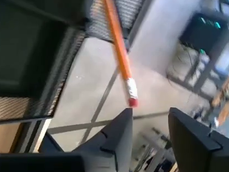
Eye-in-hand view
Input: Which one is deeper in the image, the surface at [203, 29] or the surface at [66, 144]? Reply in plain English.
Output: Of the surface at [66, 144] and the surface at [203, 29], the one farther from the camera is the surface at [203, 29].
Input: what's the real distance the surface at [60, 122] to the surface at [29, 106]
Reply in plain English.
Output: The 3D distance between the surface at [60, 122] and the surface at [29, 106] comes to 1.53 meters.
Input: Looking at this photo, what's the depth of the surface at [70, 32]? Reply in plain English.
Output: In camera coordinates, the surface at [70, 32] has a depth of 0.21 meters.
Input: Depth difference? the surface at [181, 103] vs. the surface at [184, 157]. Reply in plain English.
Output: Along the optical axis, the surface at [181, 103] is offset behind the surface at [184, 157] by 3.88 meters.
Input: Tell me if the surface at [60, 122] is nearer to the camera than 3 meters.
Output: Yes.
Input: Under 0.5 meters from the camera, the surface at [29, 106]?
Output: Yes.
